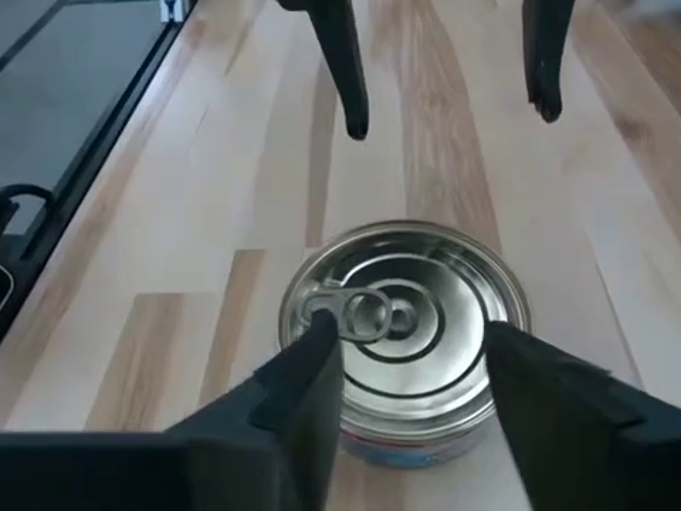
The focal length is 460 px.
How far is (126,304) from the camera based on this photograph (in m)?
0.22

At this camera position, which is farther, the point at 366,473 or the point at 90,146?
the point at 90,146

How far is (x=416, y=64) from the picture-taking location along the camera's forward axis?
340 millimetres

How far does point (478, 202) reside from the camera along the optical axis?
0.798ft

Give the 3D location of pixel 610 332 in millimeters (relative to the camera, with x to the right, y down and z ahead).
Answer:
(115, 33, 186)

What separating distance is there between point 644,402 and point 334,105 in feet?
0.93

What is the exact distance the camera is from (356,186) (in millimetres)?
260

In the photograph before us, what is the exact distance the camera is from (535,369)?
7.6cm

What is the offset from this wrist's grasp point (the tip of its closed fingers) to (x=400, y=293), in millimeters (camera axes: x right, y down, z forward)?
(2, -7, 48)

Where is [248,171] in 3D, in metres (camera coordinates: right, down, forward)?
(-0.054, -0.050, 0.278)

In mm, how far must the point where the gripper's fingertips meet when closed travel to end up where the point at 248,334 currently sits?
115

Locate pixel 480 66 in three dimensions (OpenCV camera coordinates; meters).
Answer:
(0.104, -0.140, 0.332)

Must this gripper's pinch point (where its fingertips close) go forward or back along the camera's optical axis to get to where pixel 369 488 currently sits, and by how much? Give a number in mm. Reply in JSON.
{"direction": "forward", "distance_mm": 52}

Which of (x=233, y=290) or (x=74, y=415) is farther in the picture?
(x=233, y=290)

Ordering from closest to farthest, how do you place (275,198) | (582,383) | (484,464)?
(582,383) → (484,464) → (275,198)

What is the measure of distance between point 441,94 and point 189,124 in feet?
0.56

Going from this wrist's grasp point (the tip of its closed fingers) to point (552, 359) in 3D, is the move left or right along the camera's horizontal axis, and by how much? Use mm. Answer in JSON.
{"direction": "right", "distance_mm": 18}

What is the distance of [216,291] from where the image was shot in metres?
0.22

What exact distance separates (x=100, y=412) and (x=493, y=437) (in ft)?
0.51

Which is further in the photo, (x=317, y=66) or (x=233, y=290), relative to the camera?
(x=317, y=66)

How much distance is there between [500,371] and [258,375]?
50mm

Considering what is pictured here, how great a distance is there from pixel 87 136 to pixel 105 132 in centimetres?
1.2

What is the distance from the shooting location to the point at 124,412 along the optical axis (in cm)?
18.8

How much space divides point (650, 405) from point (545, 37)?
11.9cm

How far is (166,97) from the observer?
340mm

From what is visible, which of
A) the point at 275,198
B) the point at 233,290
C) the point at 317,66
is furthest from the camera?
the point at 317,66

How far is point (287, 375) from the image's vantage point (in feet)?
0.25
